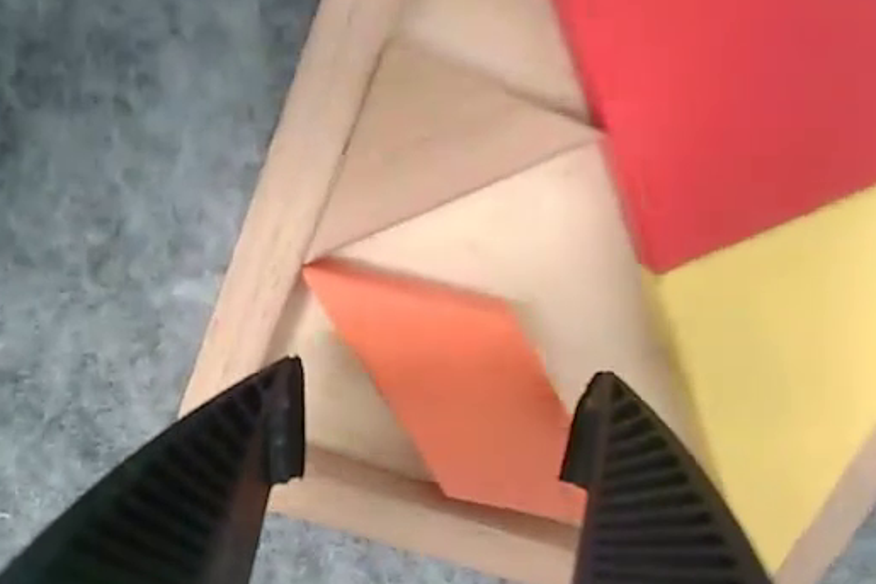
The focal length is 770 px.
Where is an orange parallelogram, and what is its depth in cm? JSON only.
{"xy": [470, 392], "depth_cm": 12.7}
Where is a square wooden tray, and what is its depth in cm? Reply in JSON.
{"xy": [310, 145], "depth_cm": 11.6}
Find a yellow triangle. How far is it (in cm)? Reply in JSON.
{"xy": [784, 368], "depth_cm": 12.5}
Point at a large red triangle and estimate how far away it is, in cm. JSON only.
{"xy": [716, 60], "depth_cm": 11.1}
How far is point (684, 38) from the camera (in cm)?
11.0
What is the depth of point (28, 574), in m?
0.079
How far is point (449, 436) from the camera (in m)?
0.129
